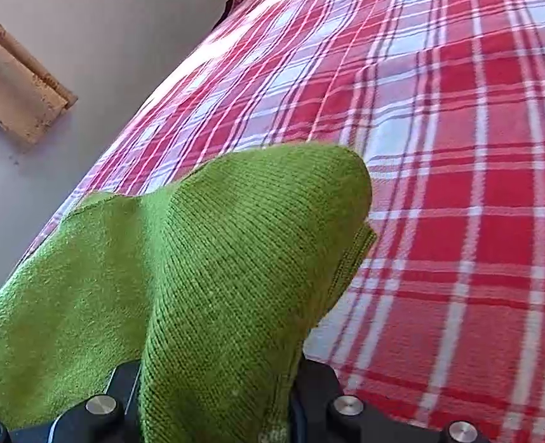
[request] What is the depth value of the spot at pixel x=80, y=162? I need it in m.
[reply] about 1.56 m
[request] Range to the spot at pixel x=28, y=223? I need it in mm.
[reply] about 1399 mm
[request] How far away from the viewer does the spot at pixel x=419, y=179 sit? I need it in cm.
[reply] about 25 cm
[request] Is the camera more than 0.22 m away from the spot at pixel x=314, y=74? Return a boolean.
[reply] true
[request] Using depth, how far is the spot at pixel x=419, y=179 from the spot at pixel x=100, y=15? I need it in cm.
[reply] about 190 cm
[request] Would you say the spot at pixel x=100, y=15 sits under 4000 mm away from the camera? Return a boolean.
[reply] true
